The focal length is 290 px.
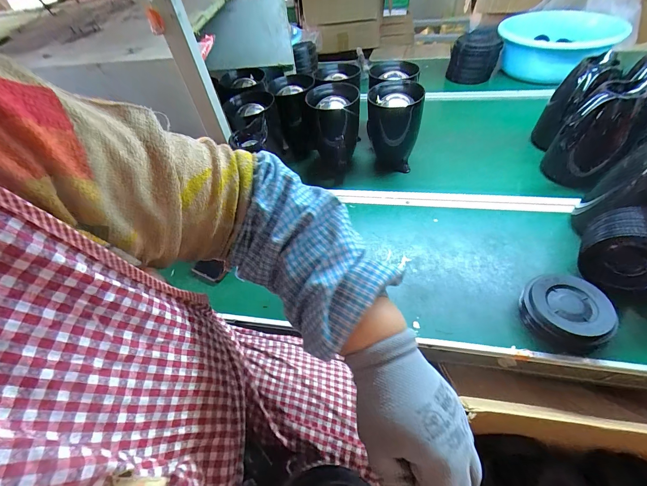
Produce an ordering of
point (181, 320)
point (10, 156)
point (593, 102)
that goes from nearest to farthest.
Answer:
1. point (10, 156)
2. point (181, 320)
3. point (593, 102)

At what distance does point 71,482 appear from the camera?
0.131 m

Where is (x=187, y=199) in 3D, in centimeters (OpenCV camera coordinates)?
(-10.8, -3.4, 22.8)

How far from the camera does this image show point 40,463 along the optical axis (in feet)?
0.410

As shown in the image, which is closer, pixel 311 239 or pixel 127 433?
pixel 127 433

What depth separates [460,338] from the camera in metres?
0.488

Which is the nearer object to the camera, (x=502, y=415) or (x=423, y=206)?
(x=502, y=415)

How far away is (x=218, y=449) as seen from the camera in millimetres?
231

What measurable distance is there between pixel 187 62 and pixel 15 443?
1.831 feet

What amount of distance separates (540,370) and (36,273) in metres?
0.739

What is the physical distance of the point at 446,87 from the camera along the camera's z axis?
1.168m

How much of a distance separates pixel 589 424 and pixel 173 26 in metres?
0.867

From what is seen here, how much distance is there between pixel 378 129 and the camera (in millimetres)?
782

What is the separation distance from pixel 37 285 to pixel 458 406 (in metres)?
0.280

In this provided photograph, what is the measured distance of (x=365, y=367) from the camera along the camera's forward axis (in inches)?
8.39

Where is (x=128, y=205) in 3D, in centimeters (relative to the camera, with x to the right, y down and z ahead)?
(-13.4, -2.6, 19.7)

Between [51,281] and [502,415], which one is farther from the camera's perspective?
[502,415]

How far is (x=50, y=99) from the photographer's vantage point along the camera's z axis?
0.556 feet

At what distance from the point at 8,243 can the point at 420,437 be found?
255mm

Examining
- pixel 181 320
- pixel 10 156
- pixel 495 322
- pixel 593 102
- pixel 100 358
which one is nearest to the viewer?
pixel 10 156

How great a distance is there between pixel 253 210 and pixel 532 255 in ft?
1.898

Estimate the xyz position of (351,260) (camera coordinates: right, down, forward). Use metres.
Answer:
(0.023, 0.014, 0.234)

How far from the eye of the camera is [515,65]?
3.554 ft
